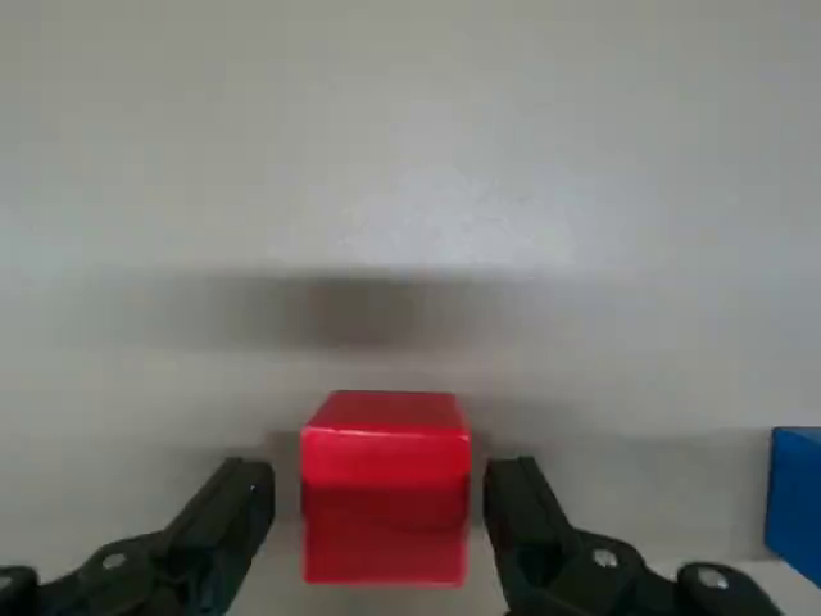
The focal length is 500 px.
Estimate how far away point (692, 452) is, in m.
0.19
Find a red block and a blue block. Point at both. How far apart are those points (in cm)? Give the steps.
Red block: pixel (386, 454), depth ~ 12.7 cm
Blue block: pixel (793, 503), depth ~ 17.9 cm
Gap across the image ~ 14.9 cm
Depth gap = 17.9 - 12.7 = 5.2 cm
Distance = sqrt(gap across the image**2 + depth gap**2) = sqrt(14.9**2 + 5.2**2) = 15.8 cm
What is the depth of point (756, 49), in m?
0.18
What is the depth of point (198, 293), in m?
0.18
